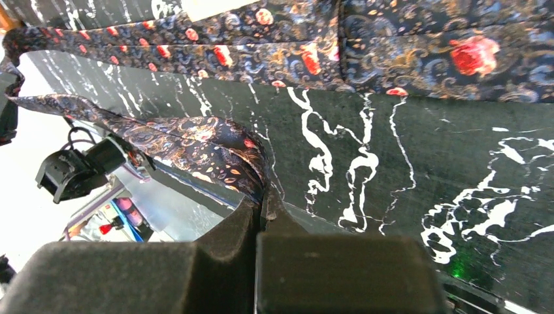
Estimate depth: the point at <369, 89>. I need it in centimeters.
17.1 cm
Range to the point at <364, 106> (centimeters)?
18.6 cm
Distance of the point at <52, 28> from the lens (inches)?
16.6 in
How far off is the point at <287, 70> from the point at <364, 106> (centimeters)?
5.9 cm
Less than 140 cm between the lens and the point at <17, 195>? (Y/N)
Y
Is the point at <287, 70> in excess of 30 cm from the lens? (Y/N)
N
